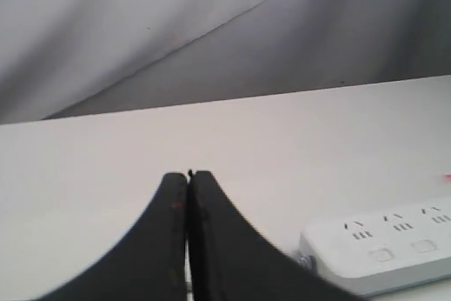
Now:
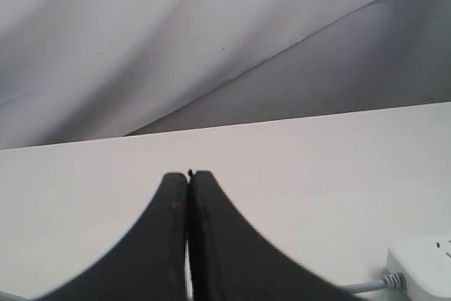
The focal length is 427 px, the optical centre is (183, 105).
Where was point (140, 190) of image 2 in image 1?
[56, 179]
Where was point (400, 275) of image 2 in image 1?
[311, 257]
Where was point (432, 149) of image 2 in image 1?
[343, 131]
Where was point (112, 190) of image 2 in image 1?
[25, 179]
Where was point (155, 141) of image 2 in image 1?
[75, 125]
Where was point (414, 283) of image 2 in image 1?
[323, 265]
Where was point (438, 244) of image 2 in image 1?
[346, 226]
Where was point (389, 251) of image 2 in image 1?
[301, 234]
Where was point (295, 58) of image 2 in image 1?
[220, 40]
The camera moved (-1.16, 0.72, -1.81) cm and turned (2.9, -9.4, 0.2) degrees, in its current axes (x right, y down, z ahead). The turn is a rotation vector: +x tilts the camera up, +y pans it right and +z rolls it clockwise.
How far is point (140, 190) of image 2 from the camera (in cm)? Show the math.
Same point in image 1: (56, 179)
Lens distortion: small
Corrected for the turn = (56, 179) rotated by (-2.9, 9.4, -0.2) degrees = (129, 199)
Shift in x = 129 - 140 = -11 px
Pixels from centre = 129 - 183 = -54 px
Depth = (focal length * move right - pixels from centre * move ahead) / shift = (427 * (-1.16) - (-54) * (-1.81)) / (-11) = (-495.32 - 97.74) / (-11) = -593.06 / (-11) = 53.9 cm
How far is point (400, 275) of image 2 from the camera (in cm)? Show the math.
Same point in image 1: (311, 257)
Lens distortion: small
Corrected for the turn = (311, 257) rotated by (-2.9, 9.4, -0.2) degrees = (396, 293)
Shift in y = 293 - 275 = 18 px
Pixels from centre = 293 - 105 = 188 px
Depth = (focal length * move down - pixels from centre * move ahead) / shift = (427 * 0.72 - 188 * (-1.81)) / 18 = (307.44 - (-340.28)) / 18 = 647.72 / 18 = 36.0 cm
